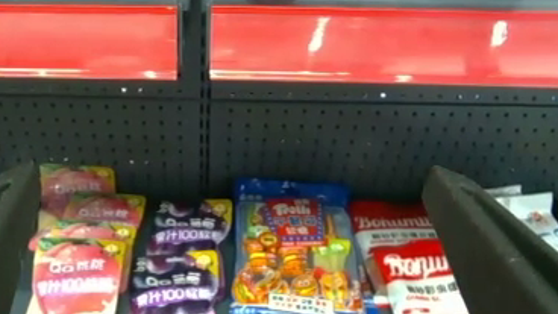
Which is closest to the camera between the spot at (258, 46) and the spot at (522, 150)?
the spot at (258, 46)

The spot at (291, 40) is how far from the camera?
roughly 27.5 cm

The spot at (329, 163) is how far from the camera?
roughly 71.4 cm

How far does the spot at (213, 235) sit from the spot at (552, 81)?
roughly 44.2 cm

Need depth of the spot at (552, 81) from the camera.
roughly 30.2 cm

From where the camera is, is the spot at (213, 235) the more distant one compared to the spot at (14, 5)? (Y/N)
Y

Find the real distance, not the image one, between the spot at (329, 163) and the spot at (522, 150).
roughly 26.7 cm

